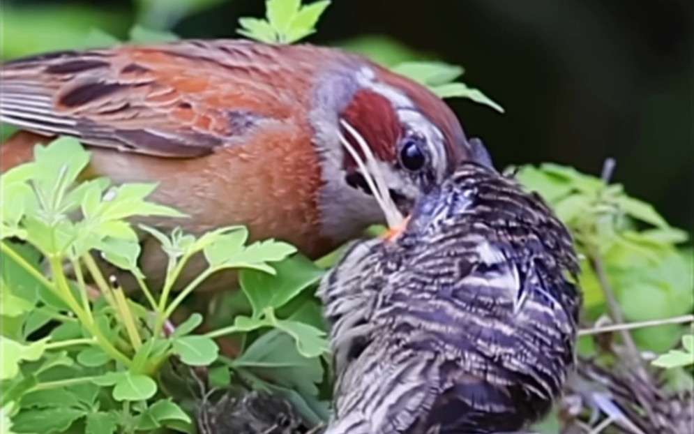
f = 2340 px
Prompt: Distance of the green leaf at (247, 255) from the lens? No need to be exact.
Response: 38 cm

